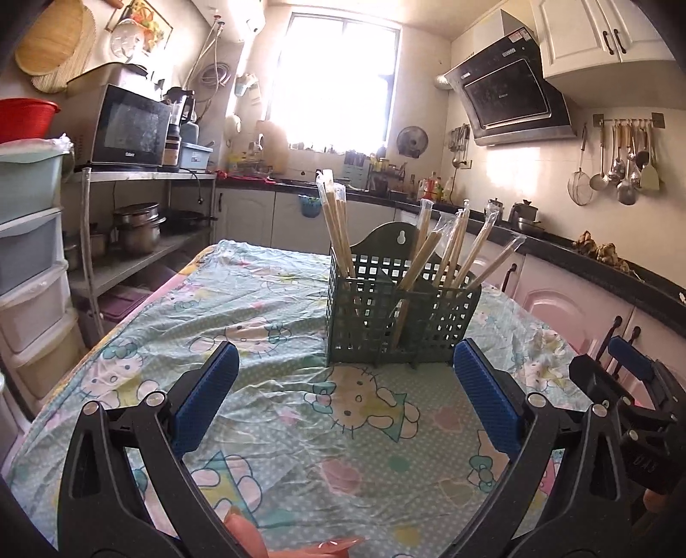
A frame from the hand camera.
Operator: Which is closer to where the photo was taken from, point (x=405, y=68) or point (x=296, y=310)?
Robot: point (x=296, y=310)
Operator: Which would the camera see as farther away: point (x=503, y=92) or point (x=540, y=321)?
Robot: point (x=503, y=92)
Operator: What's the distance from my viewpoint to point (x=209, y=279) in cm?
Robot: approximately 45.7 centimeters
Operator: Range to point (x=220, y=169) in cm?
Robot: approximately 181.7 centimeters
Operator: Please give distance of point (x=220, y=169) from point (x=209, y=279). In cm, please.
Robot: approximately 174.7 centimeters
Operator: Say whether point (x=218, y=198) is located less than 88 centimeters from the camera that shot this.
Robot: no
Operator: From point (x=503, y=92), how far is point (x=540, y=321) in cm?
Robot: approximately 136.6 centimeters
